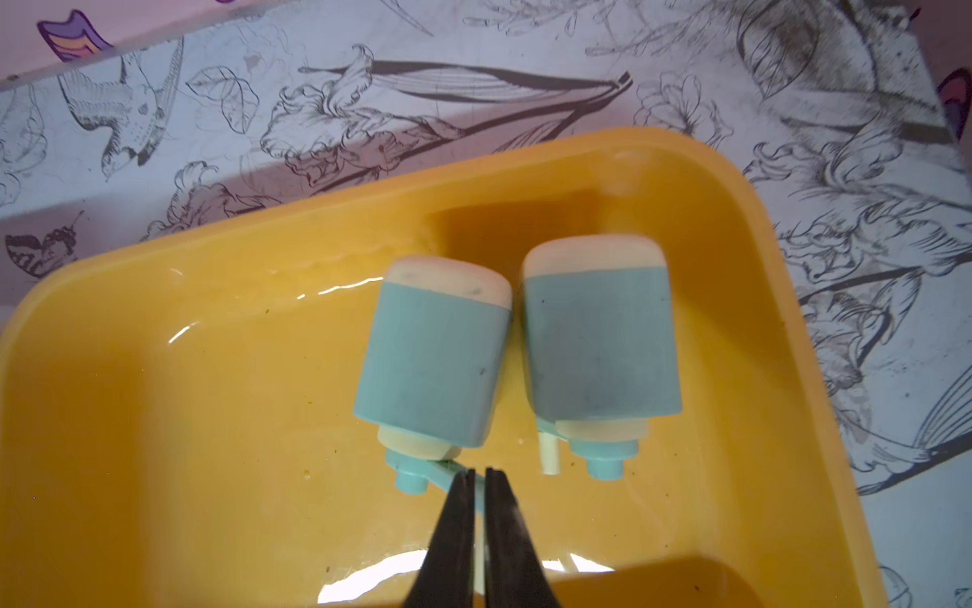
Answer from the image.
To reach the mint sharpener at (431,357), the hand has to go left.
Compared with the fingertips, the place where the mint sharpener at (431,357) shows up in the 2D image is higher.
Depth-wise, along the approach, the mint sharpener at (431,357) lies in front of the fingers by 1.7 in.
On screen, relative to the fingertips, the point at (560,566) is lower.
